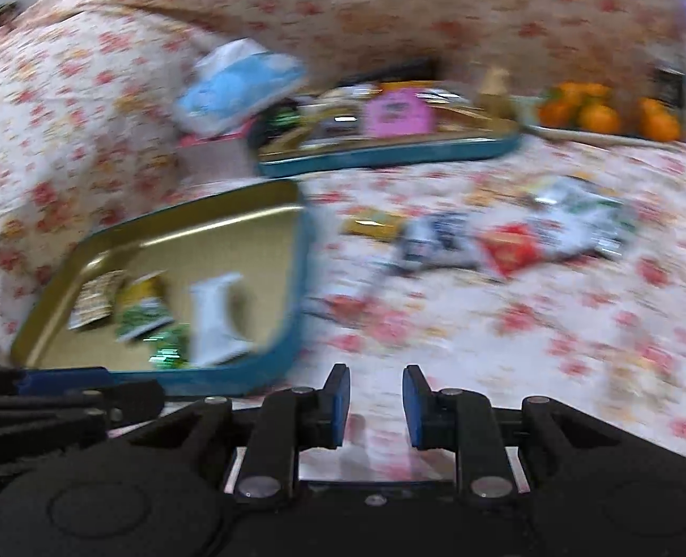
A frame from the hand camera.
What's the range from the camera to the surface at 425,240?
0.271 meters
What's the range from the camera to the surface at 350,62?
0.511 meters
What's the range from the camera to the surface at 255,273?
0.322 meters
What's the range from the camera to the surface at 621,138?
0.317 meters
